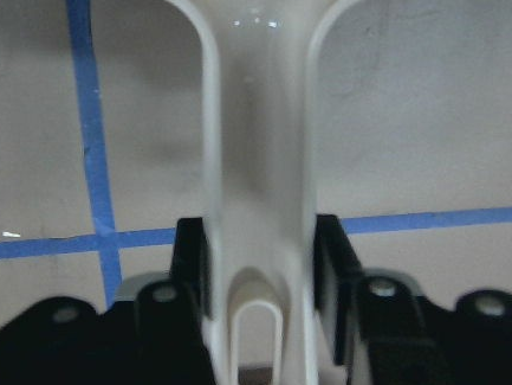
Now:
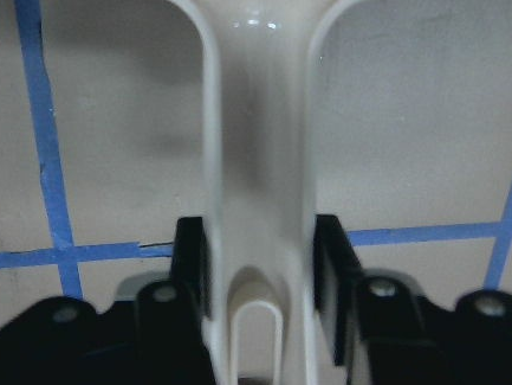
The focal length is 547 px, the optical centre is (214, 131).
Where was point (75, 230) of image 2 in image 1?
[117, 216]
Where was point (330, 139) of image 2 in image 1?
[377, 120]
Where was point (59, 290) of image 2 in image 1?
[98, 278]
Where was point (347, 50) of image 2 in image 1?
[396, 28]
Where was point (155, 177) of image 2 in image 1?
[199, 160]
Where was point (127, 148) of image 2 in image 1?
[171, 131]
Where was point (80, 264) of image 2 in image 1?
[122, 251]
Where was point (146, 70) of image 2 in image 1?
[192, 50]
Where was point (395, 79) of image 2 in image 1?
[445, 58]
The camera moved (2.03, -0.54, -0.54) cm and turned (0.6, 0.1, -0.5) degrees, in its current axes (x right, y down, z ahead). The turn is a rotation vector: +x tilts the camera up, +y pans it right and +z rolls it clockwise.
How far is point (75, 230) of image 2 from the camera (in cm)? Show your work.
Same point in image 1: (117, 216)
Lens distortion: small
With the camera's turn undone = (117, 216) rotated by (-0.6, -0.1, 0.5) degrees = (115, 221)
Disparity in x = 115 − 75 = 40 px
Pixels from centre = 115 − 214 = -99 px
Depth = (focal length × move right − pixels from centre × move ahead) ÷ disparity = (547 × 2.03 − (-99) × (-0.54)) ÷ 40 = (1110.41 − 53.46) ÷ 40 = 1056.95 ÷ 40 = 26.4 cm
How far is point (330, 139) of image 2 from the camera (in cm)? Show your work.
Same point in image 1: (377, 120)
Lens distortion: small
With the camera's turn undone = (377, 120) rotated by (-0.6, -0.1, 0.5) degrees = (376, 127)
Disparity in x = 376 − 330 = 46 px
Pixels from centre = 376 − 214 = 162 px
Depth = (focal length × move right − pixels from centre × move ahead) ÷ disparity = (547 × 2.03 − 162 × (-0.54)) ÷ 46 = (1110.41 − (-87.48)) ÷ 46 = 1197.89 ÷ 46 = 26.0 cm
